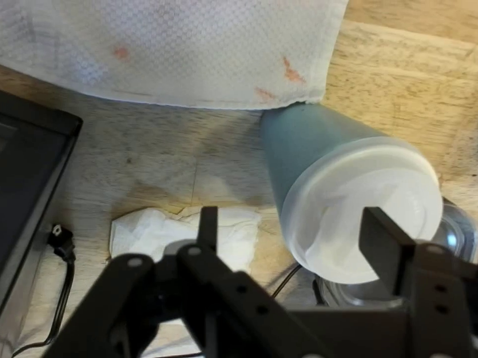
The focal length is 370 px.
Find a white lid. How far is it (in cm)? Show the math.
Position in the image: (375, 173)
Opposite edges: (295, 257), (427, 161)
Size in pixels = √((427 - 295)² + (257 - 161)²) = 163 px
Physical size ≈ 8.5 cm
Depth = focal length · physical size / size in pixels = 370 · 8.5 / 163 = 19.3 cm
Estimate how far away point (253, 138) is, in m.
0.322
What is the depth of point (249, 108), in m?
0.294
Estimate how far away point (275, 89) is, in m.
0.291
